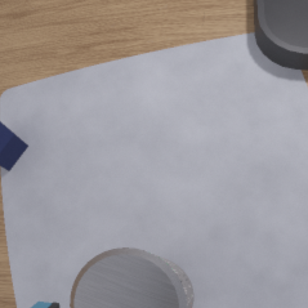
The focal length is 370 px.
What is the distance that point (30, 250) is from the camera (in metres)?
0.330

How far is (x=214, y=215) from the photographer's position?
1.046 ft

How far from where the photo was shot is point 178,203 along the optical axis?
32.7 cm

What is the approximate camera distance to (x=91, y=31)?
40.1 centimetres
